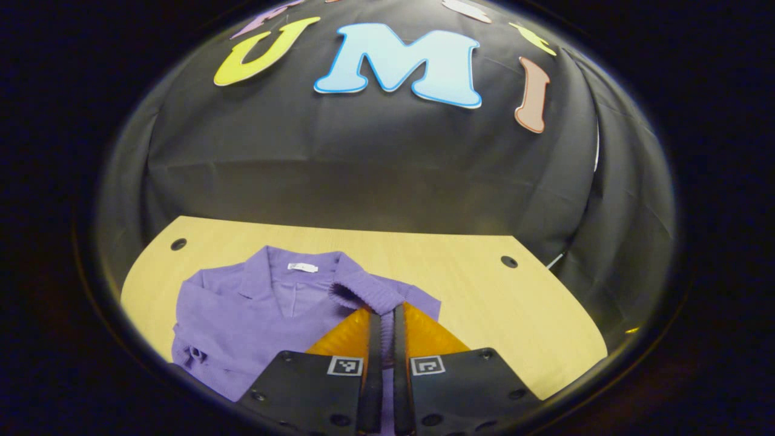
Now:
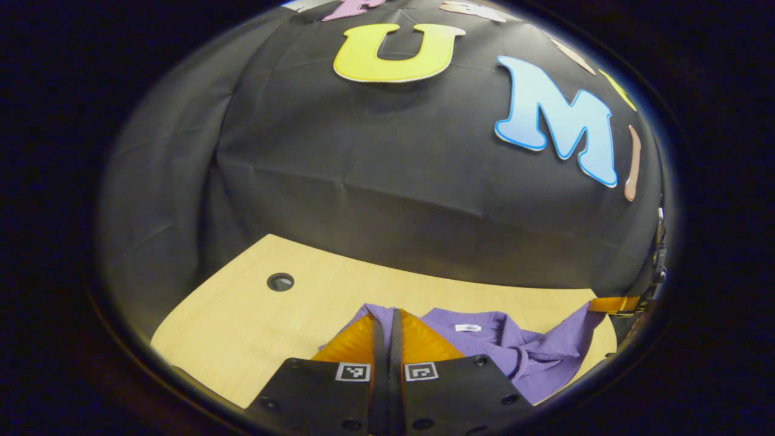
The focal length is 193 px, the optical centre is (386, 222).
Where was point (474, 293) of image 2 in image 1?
[323, 236]
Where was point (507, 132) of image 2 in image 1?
[324, 85]
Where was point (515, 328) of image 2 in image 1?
[350, 264]
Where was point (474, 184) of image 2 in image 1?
[297, 135]
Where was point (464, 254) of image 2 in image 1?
[306, 200]
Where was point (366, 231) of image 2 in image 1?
[233, 195]
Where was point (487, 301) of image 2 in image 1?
[337, 242]
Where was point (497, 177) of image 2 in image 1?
[316, 124]
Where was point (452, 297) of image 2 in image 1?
[298, 240]
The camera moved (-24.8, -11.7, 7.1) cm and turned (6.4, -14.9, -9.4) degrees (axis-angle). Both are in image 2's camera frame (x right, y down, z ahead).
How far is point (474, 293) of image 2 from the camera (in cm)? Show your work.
Match in image 1: (323, 236)
Lens distortion: too large to triangulate
Depth by eye ≈ 39.7 cm
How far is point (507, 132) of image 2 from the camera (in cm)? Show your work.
Match in image 1: (324, 85)
Lens distortion: too large to triangulate
Depth by eye ≈ 31.3 cm
